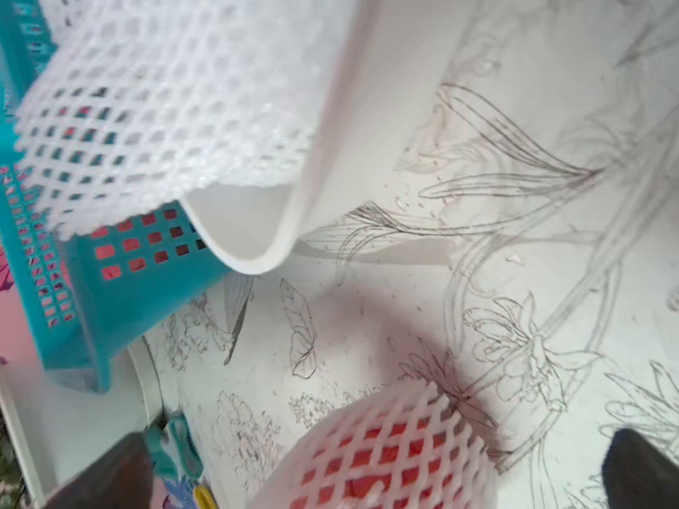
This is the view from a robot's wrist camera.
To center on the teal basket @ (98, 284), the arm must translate left.
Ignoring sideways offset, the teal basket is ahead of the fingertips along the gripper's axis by 12.0cm.
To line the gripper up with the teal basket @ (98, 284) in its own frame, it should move 13.7cm left and 4.7cm down.
